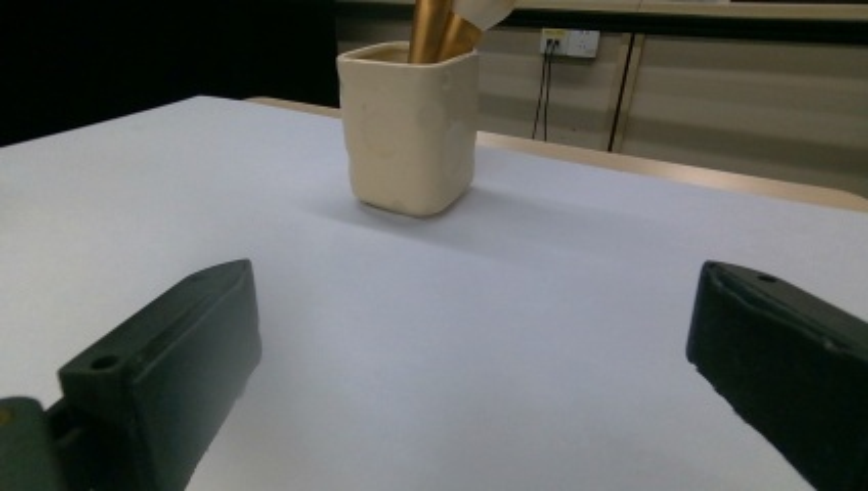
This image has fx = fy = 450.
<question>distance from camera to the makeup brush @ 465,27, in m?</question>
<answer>0.298 m</answer>
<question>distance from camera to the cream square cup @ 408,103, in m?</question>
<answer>0.280 m</answer>
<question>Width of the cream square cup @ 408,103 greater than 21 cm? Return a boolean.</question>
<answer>False</answer>
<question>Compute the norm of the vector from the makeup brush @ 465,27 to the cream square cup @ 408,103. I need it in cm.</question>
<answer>7.1 cm</answer>
